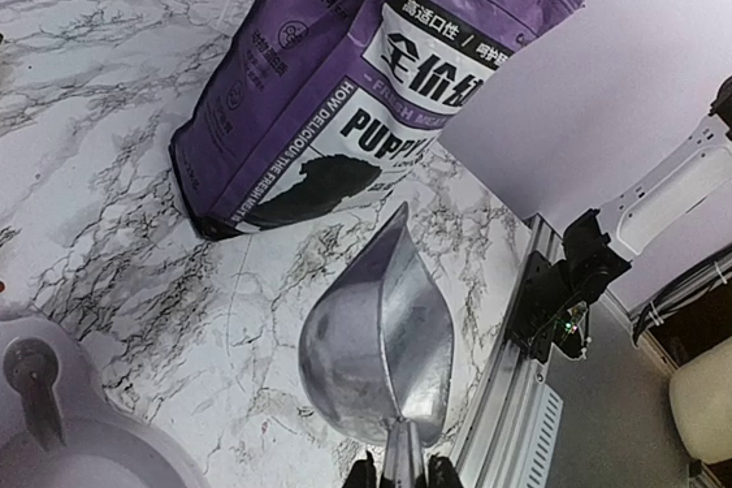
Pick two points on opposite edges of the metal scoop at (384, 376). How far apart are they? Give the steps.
Actual size ≈ 4.3 cm
Endpoints: (301, 367), (448, 383)
Size in the image = √((448 - 301)² + (383 - 367)²) = 148 px
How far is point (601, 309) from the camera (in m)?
0.696
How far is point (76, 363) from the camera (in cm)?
19.0
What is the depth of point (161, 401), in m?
0.254
